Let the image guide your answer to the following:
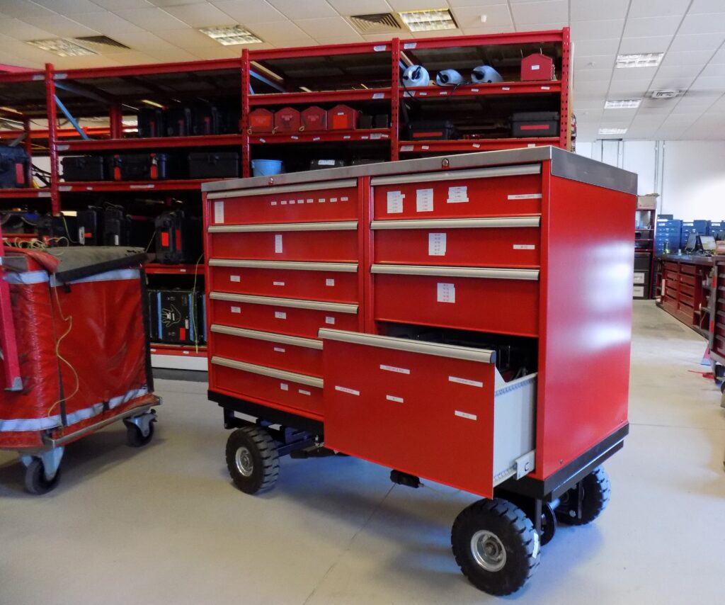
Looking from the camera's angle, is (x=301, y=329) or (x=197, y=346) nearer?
(x=301, y=329)

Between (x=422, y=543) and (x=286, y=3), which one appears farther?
(x=286, y=3)

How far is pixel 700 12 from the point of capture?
6402 millimetres

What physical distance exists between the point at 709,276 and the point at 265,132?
479cm

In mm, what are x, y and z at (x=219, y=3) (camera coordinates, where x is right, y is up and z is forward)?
(-1765, 3673, 6785)

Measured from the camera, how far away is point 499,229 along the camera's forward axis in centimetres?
178

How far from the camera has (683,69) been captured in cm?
843

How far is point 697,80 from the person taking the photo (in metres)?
8.98

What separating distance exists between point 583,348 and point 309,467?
1.65m

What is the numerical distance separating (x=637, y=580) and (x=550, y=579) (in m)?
0.30

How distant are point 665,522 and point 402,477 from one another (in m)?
1.19

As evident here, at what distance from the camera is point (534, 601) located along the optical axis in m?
1.81

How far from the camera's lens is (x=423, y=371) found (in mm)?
1753

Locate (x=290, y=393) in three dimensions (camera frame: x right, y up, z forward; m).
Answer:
(-0.33, -0.42, 2.53)

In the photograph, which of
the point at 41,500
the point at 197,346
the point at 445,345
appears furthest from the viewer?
the point at 197,346

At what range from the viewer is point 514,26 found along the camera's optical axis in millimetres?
7078

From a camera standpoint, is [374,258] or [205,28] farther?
[205,28]

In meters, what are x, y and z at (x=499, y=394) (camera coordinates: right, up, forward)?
(0.40, -0.27, 1.60)

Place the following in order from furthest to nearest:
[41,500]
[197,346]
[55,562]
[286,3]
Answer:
[286,3]
[197,346]
[41,500]
[55,562]

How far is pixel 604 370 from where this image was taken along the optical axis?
6.79 ft

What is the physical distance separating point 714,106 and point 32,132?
11.8 meters

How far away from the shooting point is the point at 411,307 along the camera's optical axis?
2.05 metres

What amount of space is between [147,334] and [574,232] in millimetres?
2571
